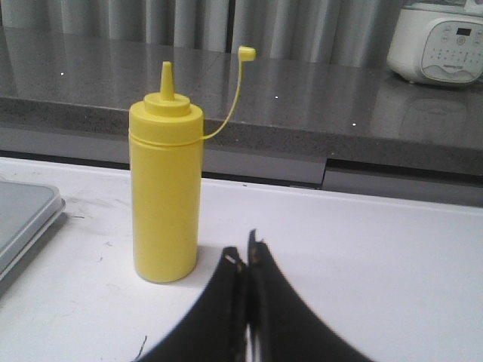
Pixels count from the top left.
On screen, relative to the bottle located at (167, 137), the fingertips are lower.
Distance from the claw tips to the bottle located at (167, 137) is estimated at 19.6 cm.
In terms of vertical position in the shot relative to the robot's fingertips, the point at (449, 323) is further down.
